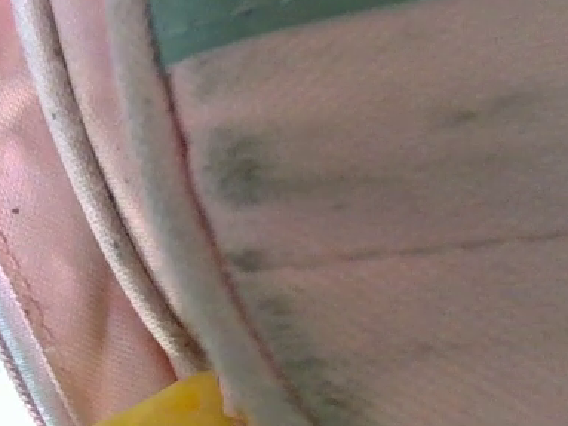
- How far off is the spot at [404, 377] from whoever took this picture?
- approx. 6.4 centimeters
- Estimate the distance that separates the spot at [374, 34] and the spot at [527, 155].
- approx. 2.0 centimeters
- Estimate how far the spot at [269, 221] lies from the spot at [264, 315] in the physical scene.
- approx. 1.1 centimeters
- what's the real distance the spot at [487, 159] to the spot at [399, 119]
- approx. 1.0 centimeters
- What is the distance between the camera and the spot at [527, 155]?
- approx. 6.3 centimeters
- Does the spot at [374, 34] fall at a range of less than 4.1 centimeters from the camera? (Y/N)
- N
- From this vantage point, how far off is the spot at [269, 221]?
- approx. 6.8 centimeters
